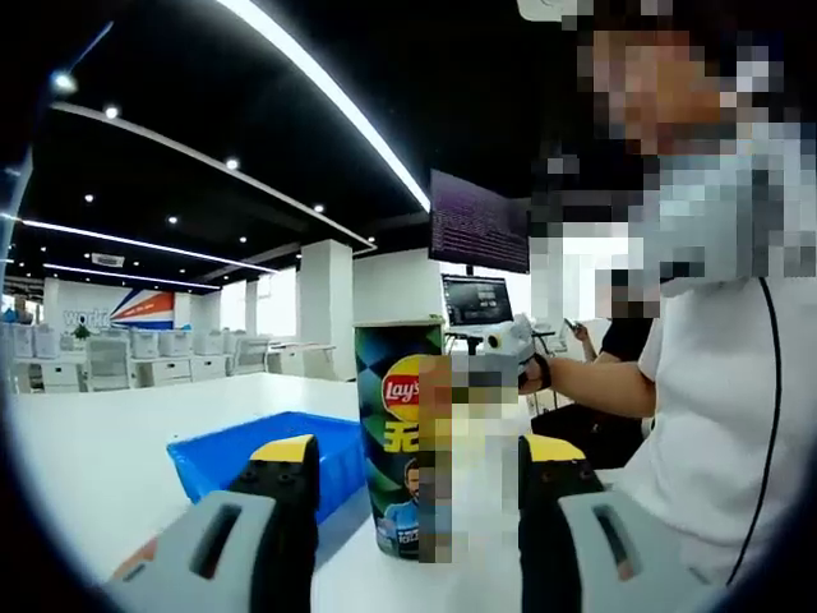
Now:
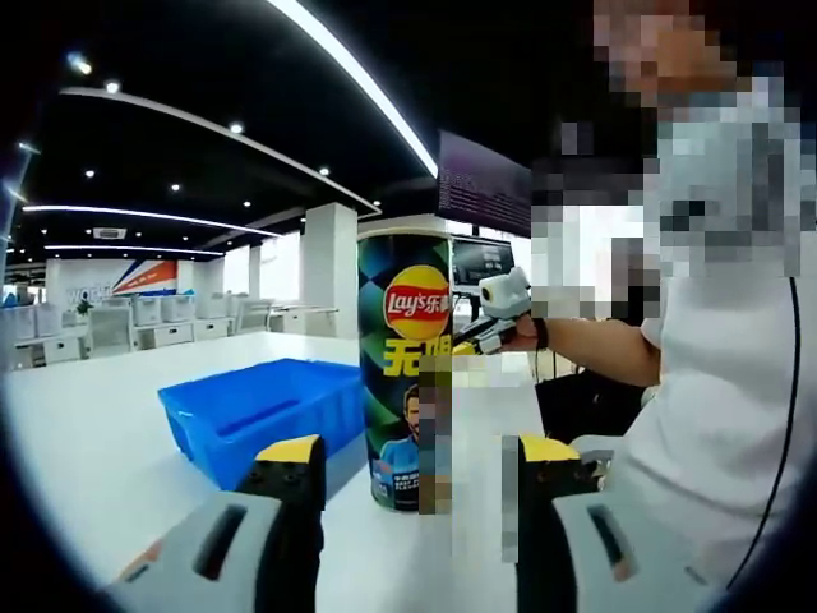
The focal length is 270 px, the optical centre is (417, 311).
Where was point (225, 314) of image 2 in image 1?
[222, 351]
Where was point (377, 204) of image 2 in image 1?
[371, 241]
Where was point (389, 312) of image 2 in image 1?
[388, 398]
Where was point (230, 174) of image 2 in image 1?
[226, 209]
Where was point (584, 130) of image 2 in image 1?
[572, 156]
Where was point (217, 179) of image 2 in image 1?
[214, 213]
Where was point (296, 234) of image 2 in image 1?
[292, 270]
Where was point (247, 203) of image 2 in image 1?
[242, 239]
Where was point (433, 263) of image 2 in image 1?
[426, 351]
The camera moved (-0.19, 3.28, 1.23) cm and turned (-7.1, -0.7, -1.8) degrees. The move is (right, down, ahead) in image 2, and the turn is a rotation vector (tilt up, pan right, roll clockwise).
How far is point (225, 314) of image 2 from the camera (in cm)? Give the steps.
In image 1: (222, 351)
Lens distortion: too large to triangulate
Estimated depth ≈ 214.9 cm
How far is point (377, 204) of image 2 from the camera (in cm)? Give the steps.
In image 1: (371, 241)
Lens distortion: small
Without the rotation = (371, 241) rotated by (7.1, 0.7, 1.8) degrees = (375, 203)
Disparity in x = 375 - 377 = -2 px, too small to triangulate
Estimated depth ≈ 476.3 cm
